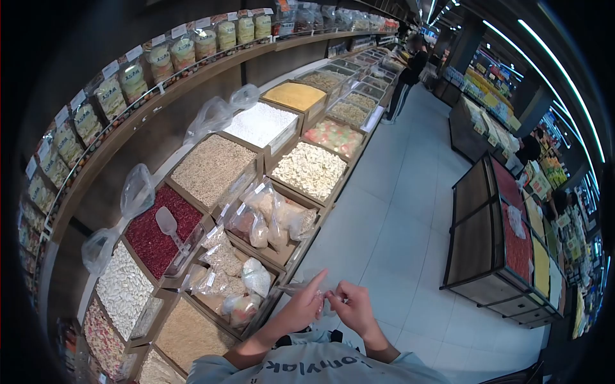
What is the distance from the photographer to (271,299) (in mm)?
770

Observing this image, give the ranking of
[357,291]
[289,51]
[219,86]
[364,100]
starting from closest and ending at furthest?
[357,291] < [219,86] < [289,51] < [364,100]

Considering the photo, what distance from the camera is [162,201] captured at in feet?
2.067

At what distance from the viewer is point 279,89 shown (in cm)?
106.3

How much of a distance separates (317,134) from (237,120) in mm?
500

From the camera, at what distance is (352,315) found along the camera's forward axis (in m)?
0.328

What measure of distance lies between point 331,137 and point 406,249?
1433 millimetres

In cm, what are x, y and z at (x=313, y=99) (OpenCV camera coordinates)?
(-2.0, -63.2, 105.1)

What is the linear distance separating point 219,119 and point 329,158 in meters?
0.636

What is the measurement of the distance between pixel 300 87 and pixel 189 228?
41.41 inches

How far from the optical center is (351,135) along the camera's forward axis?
49.05 inches

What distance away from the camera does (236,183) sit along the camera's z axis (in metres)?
0.743

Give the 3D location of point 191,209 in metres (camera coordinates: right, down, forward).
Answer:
(-0.484, 0.016, 0.645)

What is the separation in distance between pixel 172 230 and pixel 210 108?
638 millimetres

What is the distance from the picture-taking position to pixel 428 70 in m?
5.197

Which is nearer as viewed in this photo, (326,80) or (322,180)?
(322,180)

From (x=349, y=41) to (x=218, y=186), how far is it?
2622 millimetres

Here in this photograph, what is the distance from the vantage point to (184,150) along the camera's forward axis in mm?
786

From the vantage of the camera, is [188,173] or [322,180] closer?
[188,173]

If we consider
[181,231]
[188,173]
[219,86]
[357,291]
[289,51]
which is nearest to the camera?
[357,291]

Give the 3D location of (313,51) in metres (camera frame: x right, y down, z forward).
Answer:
(-0.032, -1.527, 1.509)

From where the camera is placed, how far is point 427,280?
175.6 cm

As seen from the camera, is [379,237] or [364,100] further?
[379,237]
